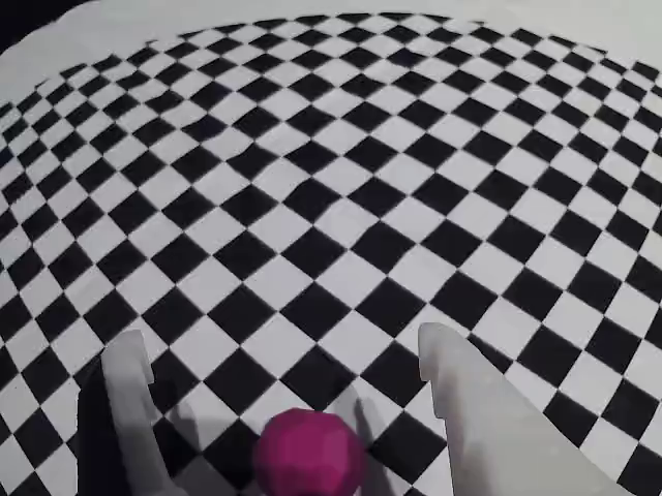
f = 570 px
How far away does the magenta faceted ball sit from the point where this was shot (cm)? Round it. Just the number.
15

